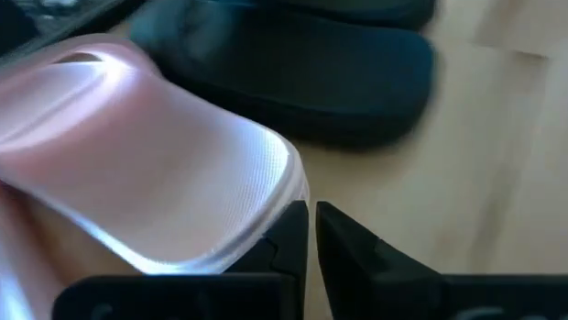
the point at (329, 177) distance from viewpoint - 15.9 centimeters.
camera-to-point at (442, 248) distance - 12.7 centimeters.
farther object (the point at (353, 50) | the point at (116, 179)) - The point at (353, 50).
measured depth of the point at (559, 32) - 20.4 centimeters.
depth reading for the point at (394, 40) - 17.3 centimeters.
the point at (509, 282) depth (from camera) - 3.4 centimeters.
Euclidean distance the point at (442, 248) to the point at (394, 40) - 11.7 centimeters.
